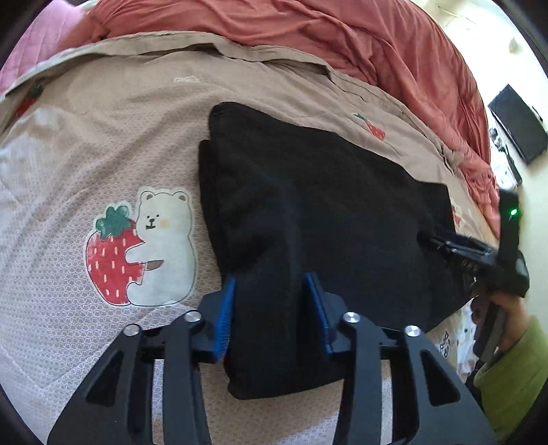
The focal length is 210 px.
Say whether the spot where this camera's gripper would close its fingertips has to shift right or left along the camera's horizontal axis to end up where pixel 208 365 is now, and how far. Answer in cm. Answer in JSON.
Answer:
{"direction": "left", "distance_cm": 4.0}

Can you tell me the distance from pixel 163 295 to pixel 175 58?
0.317 meters

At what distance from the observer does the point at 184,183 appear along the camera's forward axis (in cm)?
15.7

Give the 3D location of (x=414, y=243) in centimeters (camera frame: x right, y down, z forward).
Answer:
(16.7, 2.2, 20.6)

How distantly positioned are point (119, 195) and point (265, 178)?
0.375 ft

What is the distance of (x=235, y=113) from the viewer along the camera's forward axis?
0.575 ft

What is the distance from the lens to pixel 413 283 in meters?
0.179

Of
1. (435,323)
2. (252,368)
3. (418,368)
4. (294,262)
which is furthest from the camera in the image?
(435,323)

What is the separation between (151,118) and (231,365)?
0.216 metres

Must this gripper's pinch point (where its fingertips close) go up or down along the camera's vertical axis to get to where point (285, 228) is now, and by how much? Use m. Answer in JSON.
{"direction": "up", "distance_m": 0.033}

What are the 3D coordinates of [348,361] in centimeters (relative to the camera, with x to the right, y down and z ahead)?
(2.7, 4.8, 5.9)

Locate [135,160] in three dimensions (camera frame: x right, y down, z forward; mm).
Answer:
(-115, -55, 144)

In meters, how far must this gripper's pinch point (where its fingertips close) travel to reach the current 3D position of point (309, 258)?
0.030

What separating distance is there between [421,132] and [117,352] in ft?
2.332

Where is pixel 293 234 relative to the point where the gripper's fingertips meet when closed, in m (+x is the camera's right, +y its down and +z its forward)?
(0.014, -0.029, 0.001)

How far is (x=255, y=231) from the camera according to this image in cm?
12.2

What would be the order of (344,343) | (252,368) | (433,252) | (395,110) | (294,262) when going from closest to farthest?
(344,343) < (252,368) < (294,262) < (433,252) < (395,110)

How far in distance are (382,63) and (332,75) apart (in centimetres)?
21.8

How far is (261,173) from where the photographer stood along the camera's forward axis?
0.474 ft

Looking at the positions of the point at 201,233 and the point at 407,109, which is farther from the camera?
the point at 407,109

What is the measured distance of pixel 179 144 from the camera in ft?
0.548

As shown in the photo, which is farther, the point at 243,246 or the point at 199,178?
the point at 199,178

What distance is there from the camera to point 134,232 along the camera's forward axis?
0.126 metres

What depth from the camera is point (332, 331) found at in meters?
0.072

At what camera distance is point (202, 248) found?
14.3 centimetres

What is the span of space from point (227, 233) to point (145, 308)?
2.92 inches

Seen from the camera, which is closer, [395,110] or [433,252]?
[433,252]
